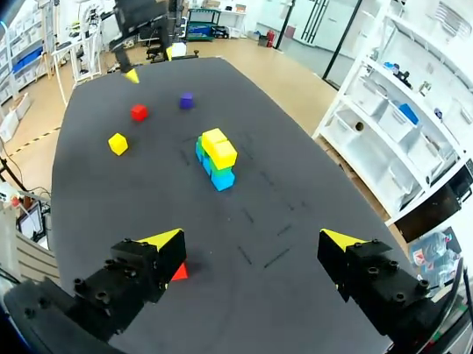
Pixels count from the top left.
In terms of the image's left and right, which way does the yellow cube near [224, 156] go to reach the red cube near [139, 111]?
Left
Thinking about the yellow cube near [224, 156], would the small purple cube near [187, 103] need to go farther away from the camera or closer to the camera to end up in the same spot?
Closer
Is the width of the yellow cube near [224, 156] shorter than 2.2 cm? (Y/N)
N
what's the camera-frame offset from the red cube near [139, 111] to the small purple cube near [187, 103] (left/right, up/down, forward/back)?
Right 9.7 cm / up 3.6 cm / forward 8.5 cm
